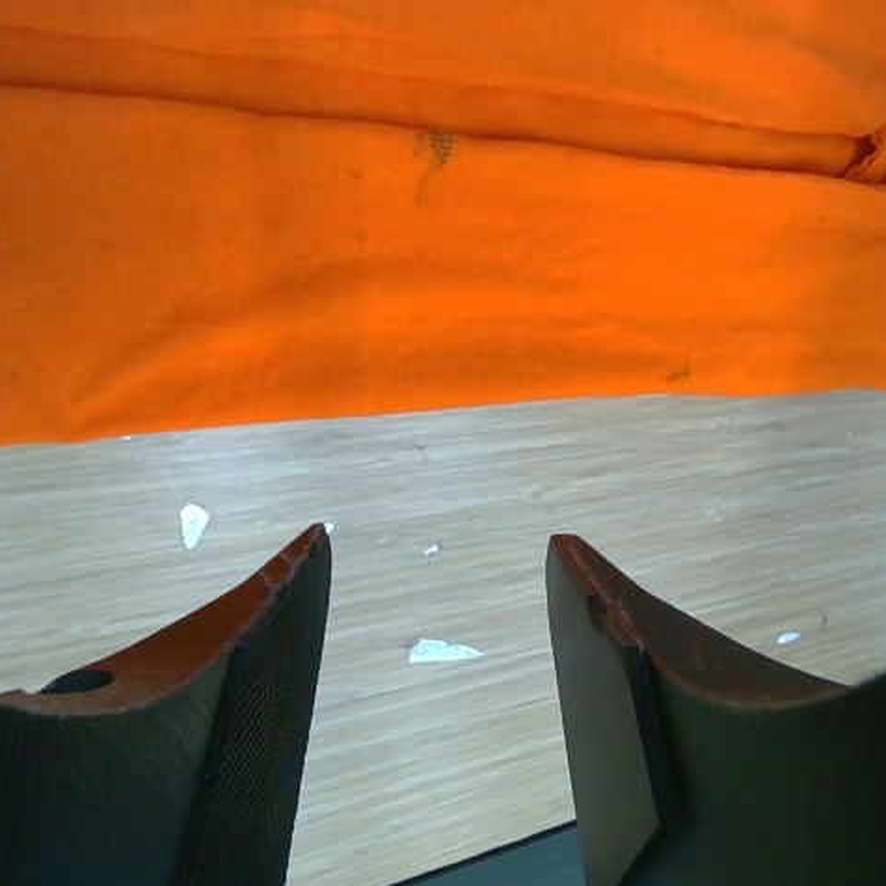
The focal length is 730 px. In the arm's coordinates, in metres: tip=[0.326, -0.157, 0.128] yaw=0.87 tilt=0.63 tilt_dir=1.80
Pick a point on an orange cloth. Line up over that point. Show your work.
Orange cloth: pixel (207, 213)
Where the gripper would land: (310, 388)
Gap right in the image ≈ -0.026 m
Gap up in the image ≈ 0.058 m
Image right, in the arm's axes = (cos(yaw), sin(yaw)) = (cos(0.87), sin(0.87)) = (0.645, 0.764)
Image up, in the arm's axes = (-sin(yaw), cos(yaw)) = (-0.764, 0.645)
Move = gap right × image right + gap up × image up = -0.026 × (0.645, 0.764) + 0.058 × (-0.764, 0.645) = (-0.061, 0.018) m
Target = tip + move = (0.326, -0.157) + (-0.061, 0.018) = (0.265, -0.139) m
Length of the move = √((-0.061)² + 0.018²) = 0.064 m
Lined up to begin with (within 0.02 m)? 0.064 ≥ 0.02, so no
